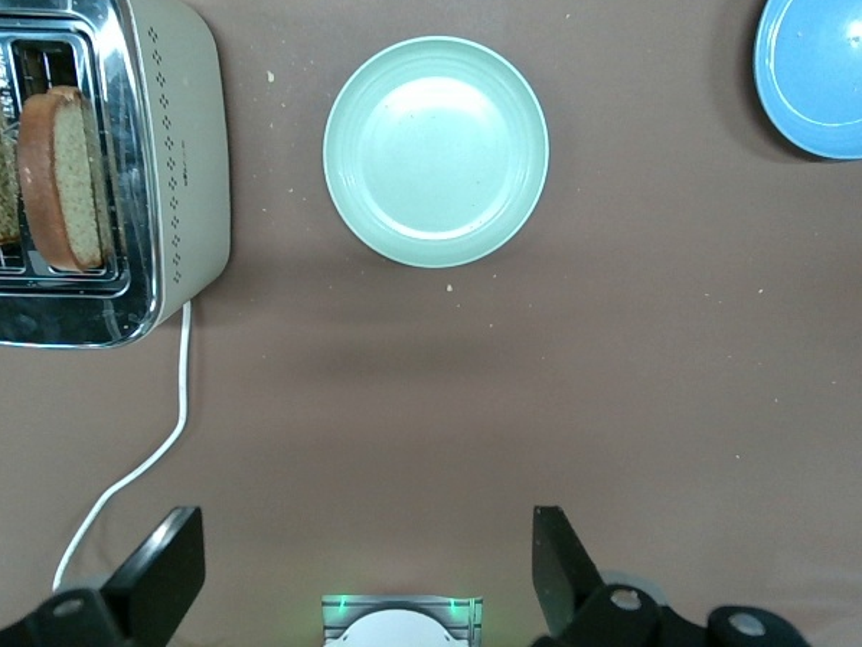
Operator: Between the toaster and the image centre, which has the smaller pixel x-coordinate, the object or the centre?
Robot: the object
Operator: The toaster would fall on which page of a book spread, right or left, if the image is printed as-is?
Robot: left
